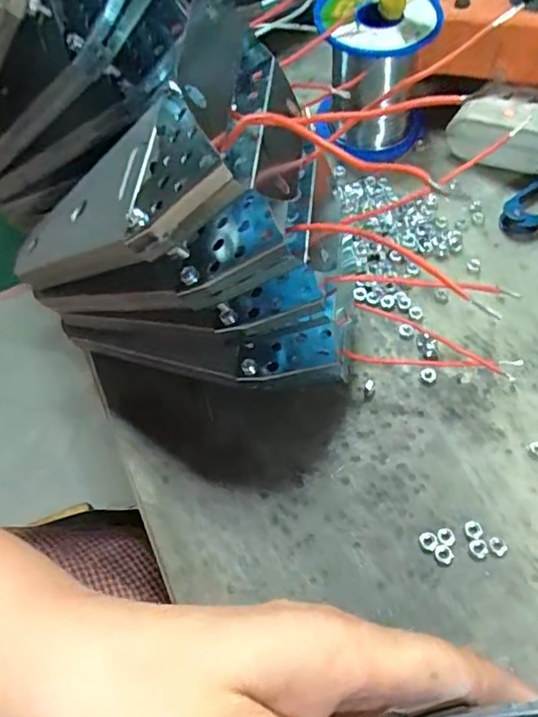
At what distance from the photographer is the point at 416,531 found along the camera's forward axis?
221 mm

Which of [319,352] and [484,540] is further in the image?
[319,352]

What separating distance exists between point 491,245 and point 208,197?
0.618 ft

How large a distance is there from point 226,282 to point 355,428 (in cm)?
9.4

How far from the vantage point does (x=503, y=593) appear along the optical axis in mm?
206

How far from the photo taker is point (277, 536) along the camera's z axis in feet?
0.742

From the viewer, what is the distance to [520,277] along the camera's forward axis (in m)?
0.286

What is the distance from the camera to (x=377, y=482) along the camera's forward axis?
0.234 m

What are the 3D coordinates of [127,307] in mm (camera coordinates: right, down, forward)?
(-55, -19, 230)

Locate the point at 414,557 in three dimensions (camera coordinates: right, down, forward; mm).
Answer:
(58, 80, 216)

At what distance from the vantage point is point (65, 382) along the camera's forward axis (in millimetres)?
1154

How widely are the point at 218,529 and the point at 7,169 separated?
201mm

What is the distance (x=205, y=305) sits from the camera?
20.6 centimetres

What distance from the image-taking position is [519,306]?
27.6 centimetres

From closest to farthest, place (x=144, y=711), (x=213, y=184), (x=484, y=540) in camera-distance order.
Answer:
(x=144, y=711) < (x=213, y=184) < (x=484, y=540)

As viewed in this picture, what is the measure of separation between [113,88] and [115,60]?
17 mm

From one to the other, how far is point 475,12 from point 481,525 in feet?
0.896

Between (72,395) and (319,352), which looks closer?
(319,352)

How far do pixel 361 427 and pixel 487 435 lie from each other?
0.055m

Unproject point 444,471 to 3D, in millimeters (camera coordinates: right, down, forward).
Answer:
(75, 49, 233)

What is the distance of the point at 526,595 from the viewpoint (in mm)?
204

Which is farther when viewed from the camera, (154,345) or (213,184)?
(154,345)

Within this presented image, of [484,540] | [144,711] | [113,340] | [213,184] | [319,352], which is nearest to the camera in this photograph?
[144,711]
